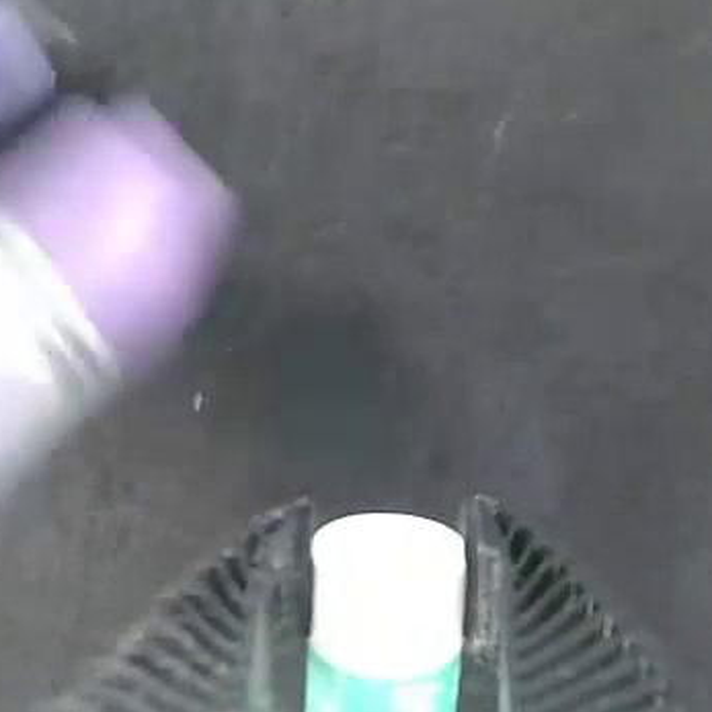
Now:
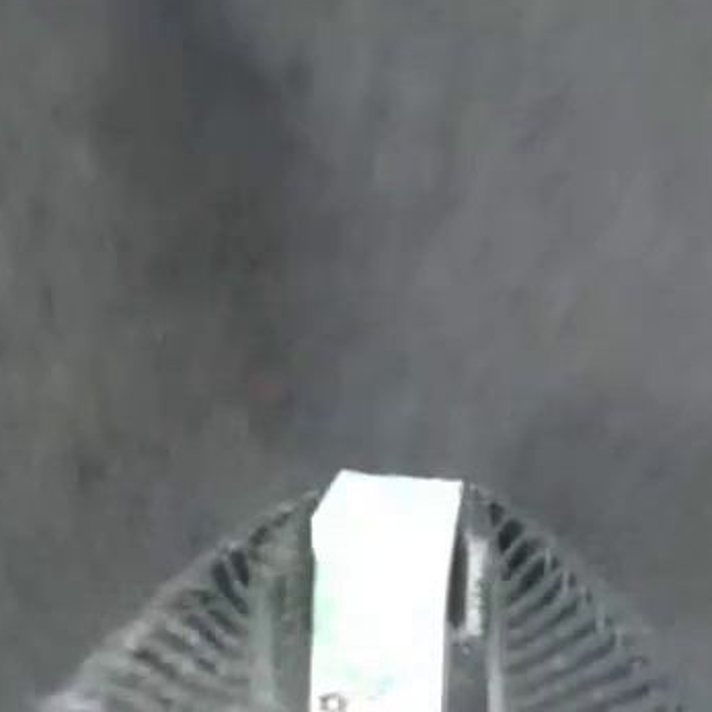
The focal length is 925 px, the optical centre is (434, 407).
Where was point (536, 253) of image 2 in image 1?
[668, 543]
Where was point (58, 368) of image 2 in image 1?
hidden
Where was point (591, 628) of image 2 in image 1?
on the gripper
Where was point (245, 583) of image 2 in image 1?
on the gripper
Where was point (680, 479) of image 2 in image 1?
out of view
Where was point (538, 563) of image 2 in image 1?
on the gripper
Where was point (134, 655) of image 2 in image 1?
on the gripper
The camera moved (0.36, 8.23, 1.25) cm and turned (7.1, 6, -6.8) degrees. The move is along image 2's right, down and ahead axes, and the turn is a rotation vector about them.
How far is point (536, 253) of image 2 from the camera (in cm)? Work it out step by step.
In image 1: (668, 543)
Lens distortion: small
With the camera's turn undone = (668, 543) rotated by (-7.1, -6, 6.8) degrees = (548, 680)
Disparity in y = 680 - 253 = 427 px
Pixels from centre = 680 - 407 = 273 px
Depth = (focal length * move down - pixels from centre * move ahead) / disparity = (925 * 8.23 - 273 * 1.25) / 427 = (7612.75 - 341.25) / 427 = 7271.5 / 427 = 17.0 cm
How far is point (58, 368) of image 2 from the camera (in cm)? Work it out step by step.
In image 1: hidden, so can't triangulate
Depth: about 17.1 cm
